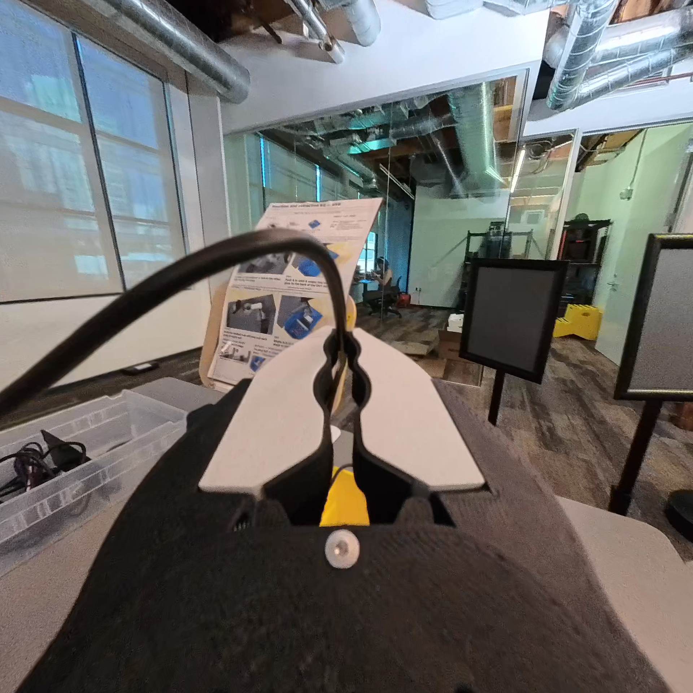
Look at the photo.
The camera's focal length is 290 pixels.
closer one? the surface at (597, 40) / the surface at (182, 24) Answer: The surface at (597, 40)
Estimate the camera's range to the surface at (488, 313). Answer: Around 0.8 m
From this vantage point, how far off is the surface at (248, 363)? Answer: Around 0.6 m
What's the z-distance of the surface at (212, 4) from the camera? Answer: Around 2.8 m
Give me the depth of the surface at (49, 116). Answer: Around 2.2 m
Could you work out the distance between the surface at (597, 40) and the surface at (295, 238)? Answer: Around 3.2 m
